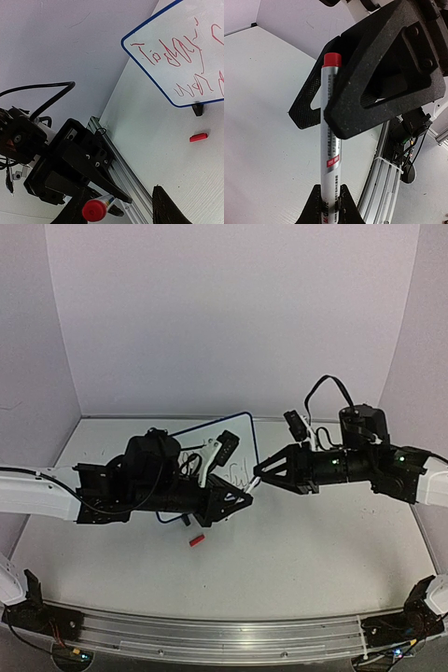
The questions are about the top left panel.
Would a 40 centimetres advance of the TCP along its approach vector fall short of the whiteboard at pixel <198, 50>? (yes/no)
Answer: no
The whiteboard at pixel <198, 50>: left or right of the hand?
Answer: right
